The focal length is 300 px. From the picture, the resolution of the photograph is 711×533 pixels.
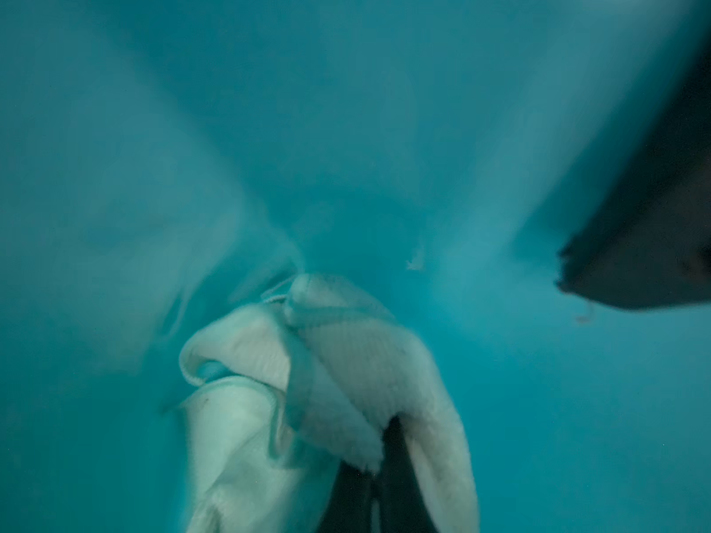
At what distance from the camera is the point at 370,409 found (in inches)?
3.46

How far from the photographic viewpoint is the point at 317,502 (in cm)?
8.8

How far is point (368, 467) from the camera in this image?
2.85 inches

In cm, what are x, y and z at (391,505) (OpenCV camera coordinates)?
(0.8, 4.6, 6.2)

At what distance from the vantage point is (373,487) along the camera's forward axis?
0.227 ft

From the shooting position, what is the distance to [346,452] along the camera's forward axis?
75 mm

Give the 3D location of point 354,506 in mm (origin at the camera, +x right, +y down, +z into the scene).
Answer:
(0, 46, 62)

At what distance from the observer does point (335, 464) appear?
85mm

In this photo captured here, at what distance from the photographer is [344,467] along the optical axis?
0.073m

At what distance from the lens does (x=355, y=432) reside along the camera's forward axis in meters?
0.079

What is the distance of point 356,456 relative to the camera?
7.4cm
